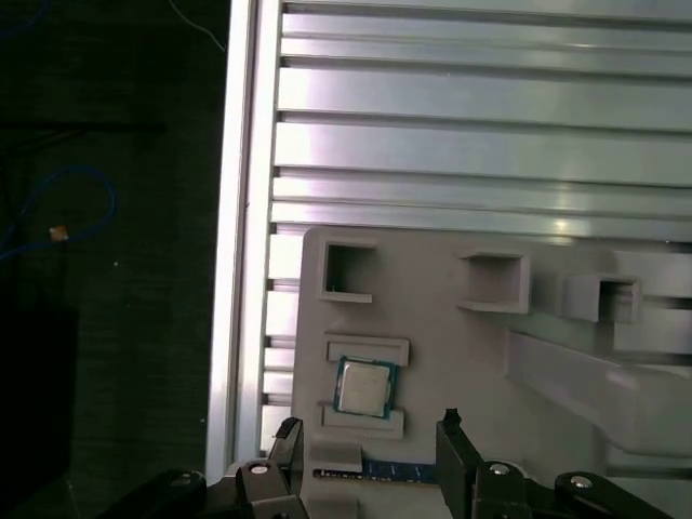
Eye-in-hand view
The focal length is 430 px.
**From this vantage point, how far off is the point at (556, 214) (centimetres)? Return JSON.**
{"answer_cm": 30.2}

**From this vantage point, how far off is the point at (281, 287) (centimetres)? Return JSON.**
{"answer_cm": 30.5}

**From this vantage point, how far off is the point at (21, 241) (centimetres)? Return JSON.**
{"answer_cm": 116.5}

**From this vantage point, how far off is the point at (487, 337) (centimetres)? Return JSON.**
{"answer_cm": 29.3}

**From this vantage point, how far off is the point at (52, 147) (centimetres)? Return JSON.**
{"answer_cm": 117.5}

